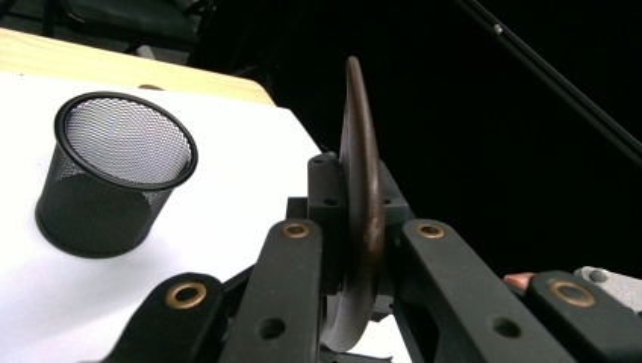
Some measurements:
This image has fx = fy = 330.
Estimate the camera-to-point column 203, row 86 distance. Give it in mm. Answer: Approximately 535 millimeters
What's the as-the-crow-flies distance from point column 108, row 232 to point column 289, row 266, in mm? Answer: Approximately 231 millimeters
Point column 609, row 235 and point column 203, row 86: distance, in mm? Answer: Approximately 1118 millimeters
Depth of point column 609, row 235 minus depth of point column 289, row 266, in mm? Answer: Approximately 854 millimeters
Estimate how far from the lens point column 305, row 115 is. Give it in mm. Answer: Approximately 1480 millimeters
